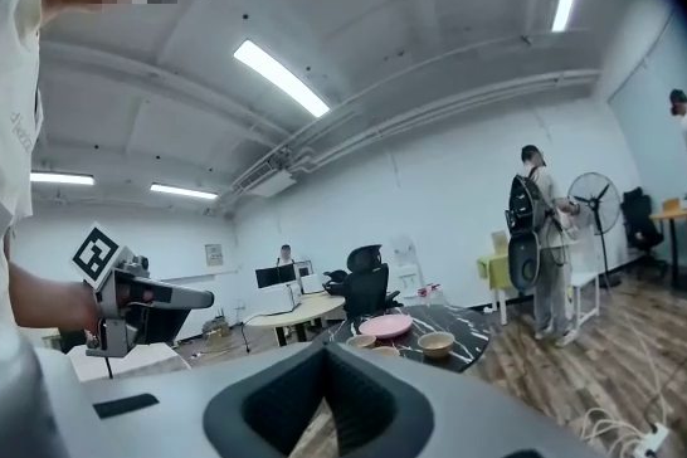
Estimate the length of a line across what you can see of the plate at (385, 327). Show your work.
True span ≈ 23.8 cm
Opposite edges: (360, 332), (411, 322)
Apparent span = √((411 - 360)² + (332 - 322)²) = 52 px
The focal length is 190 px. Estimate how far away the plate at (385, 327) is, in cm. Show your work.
Depth = focal length · true span / apparent span = 190 · 23.8 / 52 = 87.0 cm
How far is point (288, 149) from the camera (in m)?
2.630
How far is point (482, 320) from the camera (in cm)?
61.0
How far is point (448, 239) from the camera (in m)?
2.342
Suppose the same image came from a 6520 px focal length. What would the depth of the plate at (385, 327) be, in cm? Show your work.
Depth = focal length · true span / apparent span = 6520 · 23.8 / 52 = 2984.2 cm
